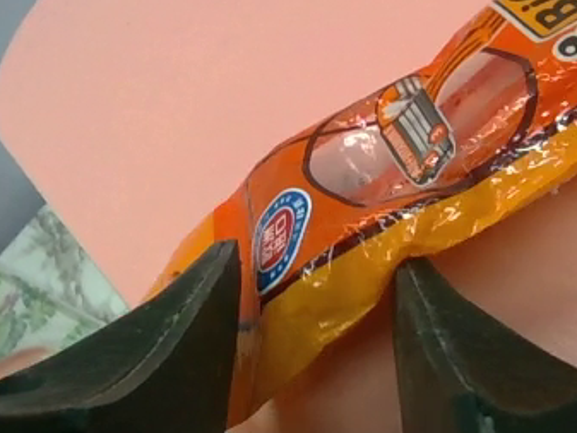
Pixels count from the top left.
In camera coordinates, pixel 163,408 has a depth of 8.4 cm.
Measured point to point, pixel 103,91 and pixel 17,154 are 4.4 cm apart.
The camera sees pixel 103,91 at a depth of 27.2 cm.
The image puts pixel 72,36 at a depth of 31.1 cm.
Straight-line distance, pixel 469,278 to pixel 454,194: 3.2 cm.
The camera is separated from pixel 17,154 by 27.8 cm.
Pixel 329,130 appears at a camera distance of 14.9 cm.
